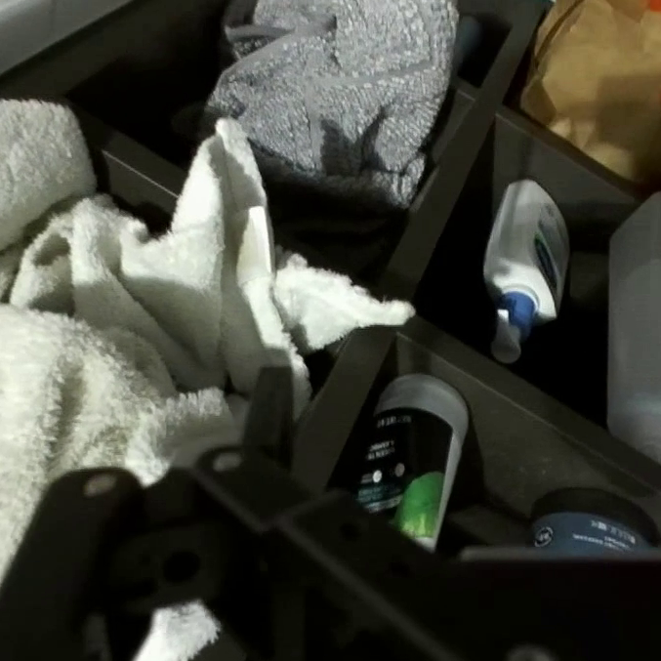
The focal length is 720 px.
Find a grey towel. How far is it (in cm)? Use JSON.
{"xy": [354, 85], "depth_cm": 47.5}
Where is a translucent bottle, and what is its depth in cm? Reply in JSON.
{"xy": [660, 311], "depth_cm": 46.9}
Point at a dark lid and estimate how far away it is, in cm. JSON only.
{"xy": [591, 504], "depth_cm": 36.9}
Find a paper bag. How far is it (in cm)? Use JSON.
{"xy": [606, 65], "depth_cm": 59.8}
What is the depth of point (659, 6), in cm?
56.9
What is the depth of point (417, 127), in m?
0.519
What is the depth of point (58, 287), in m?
0.310
